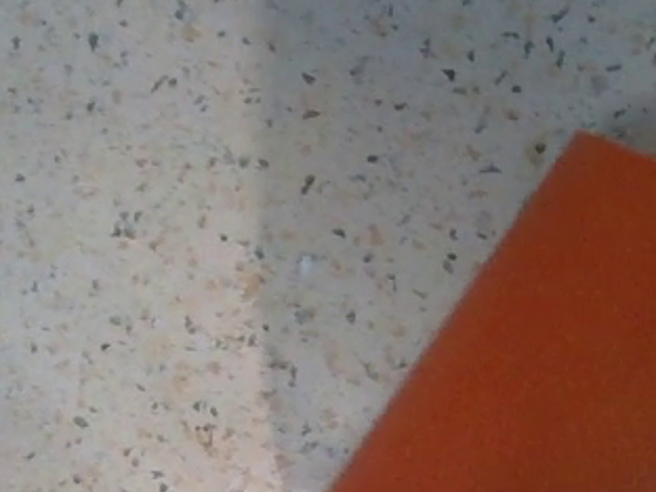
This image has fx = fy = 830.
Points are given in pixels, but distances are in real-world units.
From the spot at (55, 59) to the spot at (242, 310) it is 3.4 inches.
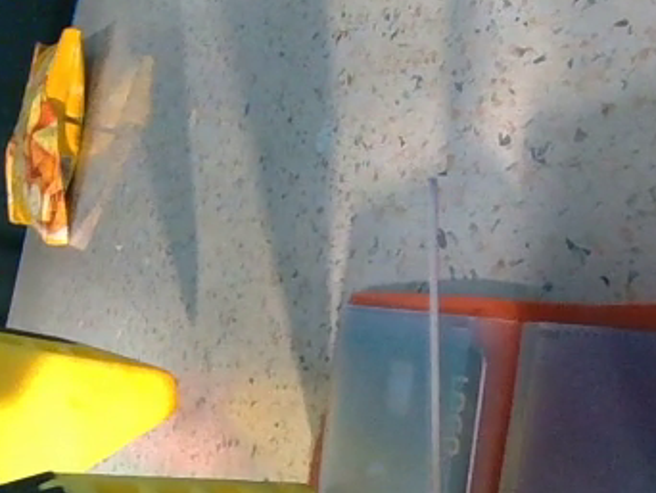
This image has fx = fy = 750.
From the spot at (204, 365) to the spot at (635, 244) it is 7.1 inches.
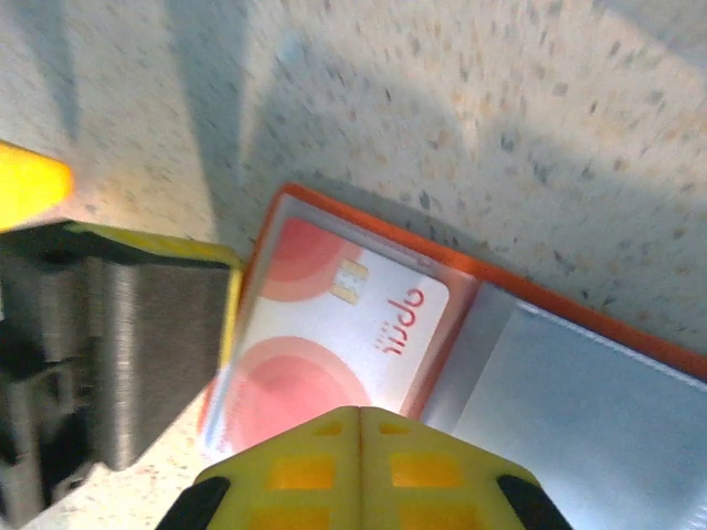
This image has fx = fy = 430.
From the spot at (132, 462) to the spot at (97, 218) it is 4.9 inches.
